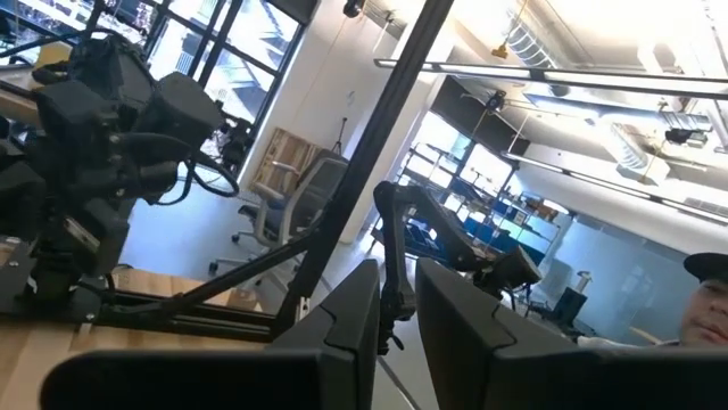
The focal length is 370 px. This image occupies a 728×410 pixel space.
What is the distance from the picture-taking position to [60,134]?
292 millimetres

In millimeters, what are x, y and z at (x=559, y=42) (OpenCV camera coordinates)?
(1778, -1528, 3368)

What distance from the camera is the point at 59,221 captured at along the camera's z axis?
11.42 inches

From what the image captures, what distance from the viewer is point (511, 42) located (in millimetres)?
3227

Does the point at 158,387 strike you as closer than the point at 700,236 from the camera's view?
Yes

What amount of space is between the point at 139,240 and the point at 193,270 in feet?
1.427

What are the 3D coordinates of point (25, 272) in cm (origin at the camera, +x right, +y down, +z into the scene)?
(-48.8, 9.2, 52.2)

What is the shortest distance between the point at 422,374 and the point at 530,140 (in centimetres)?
402.3

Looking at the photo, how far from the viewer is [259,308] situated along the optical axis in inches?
29.99

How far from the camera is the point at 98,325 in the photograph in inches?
20.98

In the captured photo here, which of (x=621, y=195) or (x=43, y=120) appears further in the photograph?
(x=621, y=195)

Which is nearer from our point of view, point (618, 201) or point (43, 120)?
point (43, 120)

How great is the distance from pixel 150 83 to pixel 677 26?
2.944m

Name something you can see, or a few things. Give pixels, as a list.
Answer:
- person [704,297]

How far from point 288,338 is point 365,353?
0.045 ft

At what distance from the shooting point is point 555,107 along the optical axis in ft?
12.882

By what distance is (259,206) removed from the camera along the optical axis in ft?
8.354

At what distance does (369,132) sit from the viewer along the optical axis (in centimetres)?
64.4
